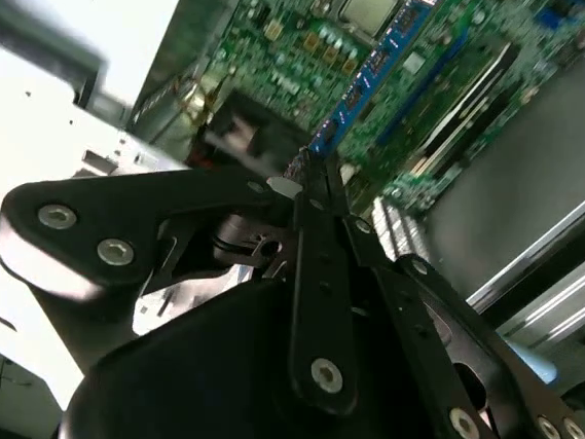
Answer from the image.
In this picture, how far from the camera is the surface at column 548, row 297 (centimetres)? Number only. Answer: 46.4
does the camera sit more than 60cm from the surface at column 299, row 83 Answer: No.
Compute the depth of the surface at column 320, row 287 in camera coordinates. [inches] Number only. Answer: 3.4
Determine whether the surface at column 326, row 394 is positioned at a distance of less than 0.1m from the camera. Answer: Yes.
